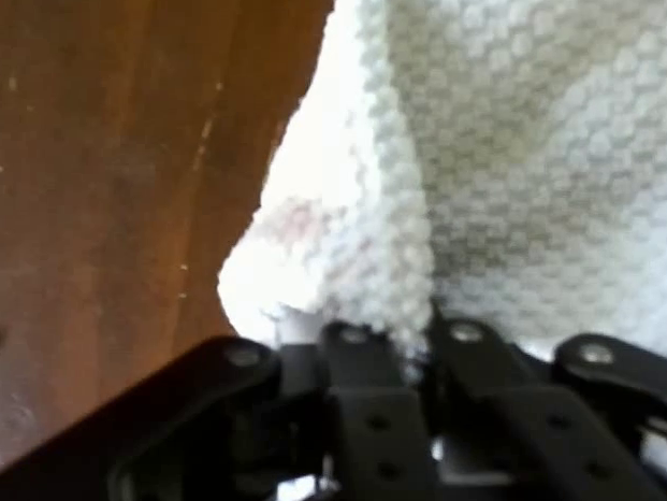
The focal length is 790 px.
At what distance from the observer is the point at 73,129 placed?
16.8cm

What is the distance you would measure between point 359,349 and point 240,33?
7.4cm

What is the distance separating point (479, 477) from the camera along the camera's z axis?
0.10 m

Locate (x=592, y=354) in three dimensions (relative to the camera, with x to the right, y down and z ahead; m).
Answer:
(0.039, 0.016, 0.128)

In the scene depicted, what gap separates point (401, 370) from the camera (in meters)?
0.13

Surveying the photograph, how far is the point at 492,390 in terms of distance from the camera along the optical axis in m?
0.11

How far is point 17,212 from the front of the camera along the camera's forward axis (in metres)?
0.17

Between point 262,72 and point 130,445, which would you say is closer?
point 130,445

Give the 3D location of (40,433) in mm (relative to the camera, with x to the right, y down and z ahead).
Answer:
(-75, 47, 197)

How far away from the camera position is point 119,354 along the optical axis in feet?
0.62

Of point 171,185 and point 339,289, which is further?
point 171,185

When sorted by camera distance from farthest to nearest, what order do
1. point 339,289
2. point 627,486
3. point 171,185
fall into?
point 171,185 → point 339,289 → point 627,486

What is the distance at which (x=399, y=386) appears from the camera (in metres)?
0.11

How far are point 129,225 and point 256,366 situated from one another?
0.07 meters

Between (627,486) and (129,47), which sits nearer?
(627,486)

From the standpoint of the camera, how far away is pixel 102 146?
169 mm

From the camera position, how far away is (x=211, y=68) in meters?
0.16

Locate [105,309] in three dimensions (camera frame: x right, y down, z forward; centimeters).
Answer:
(-5.5, 1.4, 18.4)

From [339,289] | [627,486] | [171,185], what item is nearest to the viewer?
[627,486]

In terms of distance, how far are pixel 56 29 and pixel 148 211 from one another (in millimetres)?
45

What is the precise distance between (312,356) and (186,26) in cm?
7.5

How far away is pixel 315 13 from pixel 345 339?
7.0 centimetres

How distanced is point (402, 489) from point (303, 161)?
0.09 meters
